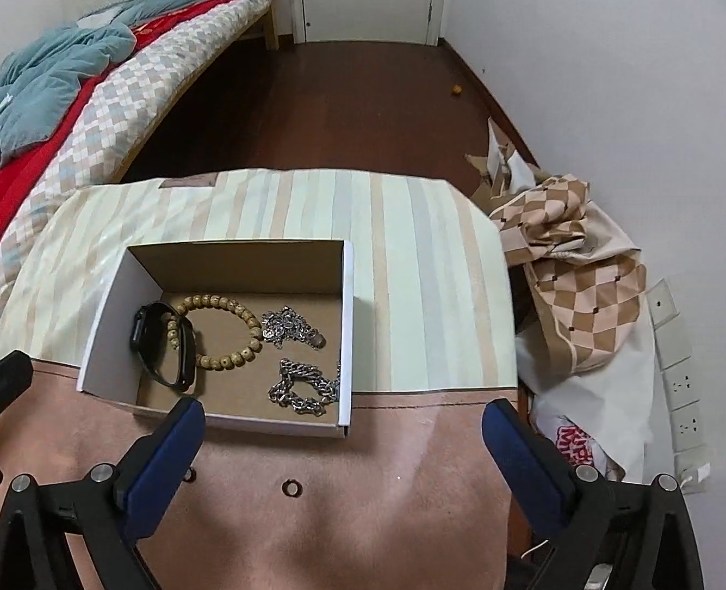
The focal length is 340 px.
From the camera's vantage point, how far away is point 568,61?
67.8 centimetres

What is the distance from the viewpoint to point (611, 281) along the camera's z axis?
1.740 ft

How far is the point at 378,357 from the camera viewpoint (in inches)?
9.98

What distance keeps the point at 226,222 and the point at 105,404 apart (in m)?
0.212

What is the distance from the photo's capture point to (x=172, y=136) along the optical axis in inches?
44.26

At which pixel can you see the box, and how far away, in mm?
[345, 338], 184 mm

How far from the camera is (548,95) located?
83.2 cm

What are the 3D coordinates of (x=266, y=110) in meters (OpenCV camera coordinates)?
(-0.393, -0.783, 1.219)

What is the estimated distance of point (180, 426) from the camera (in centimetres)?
8.2

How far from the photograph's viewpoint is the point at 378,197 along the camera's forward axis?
331 millimetres

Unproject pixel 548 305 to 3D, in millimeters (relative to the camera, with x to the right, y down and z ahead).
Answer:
(346, 16, 555)

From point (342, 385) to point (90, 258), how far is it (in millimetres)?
327

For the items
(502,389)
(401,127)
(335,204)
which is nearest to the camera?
(502,389)

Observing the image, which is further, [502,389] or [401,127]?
[401,127]

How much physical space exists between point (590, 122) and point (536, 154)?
0.330 m

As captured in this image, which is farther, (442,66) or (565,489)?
(442,66)

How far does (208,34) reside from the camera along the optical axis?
74.0cm

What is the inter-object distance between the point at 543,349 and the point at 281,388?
559 millimetres
